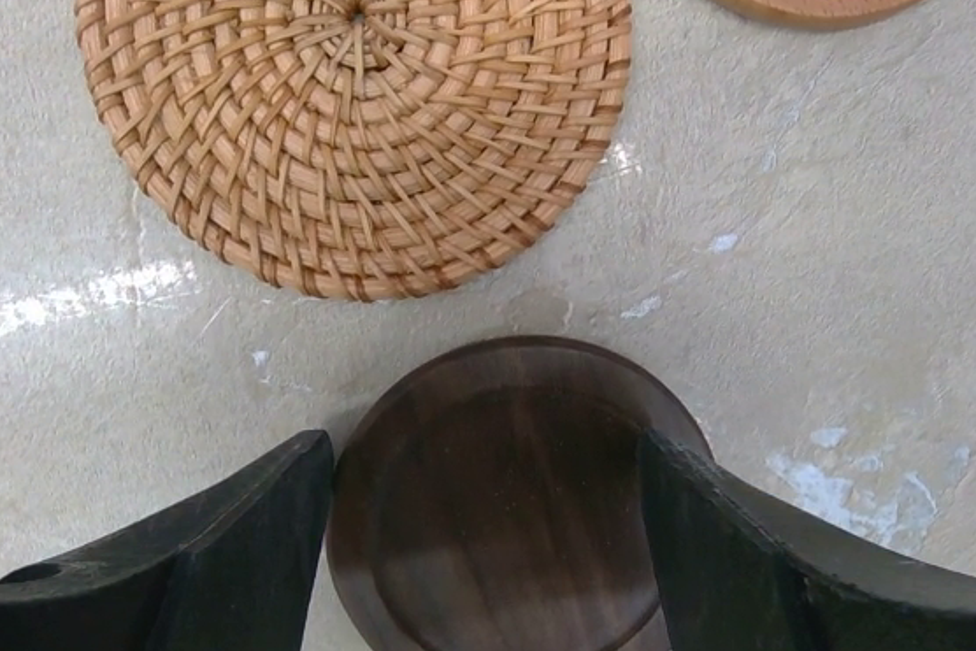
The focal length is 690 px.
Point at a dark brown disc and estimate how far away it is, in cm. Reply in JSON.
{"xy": [490, 564], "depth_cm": 15.4}
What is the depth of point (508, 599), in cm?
15.5
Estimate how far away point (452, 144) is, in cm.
14.0
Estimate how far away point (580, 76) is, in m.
0.14
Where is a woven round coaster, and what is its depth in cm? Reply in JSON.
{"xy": [366, 114], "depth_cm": 13.7}
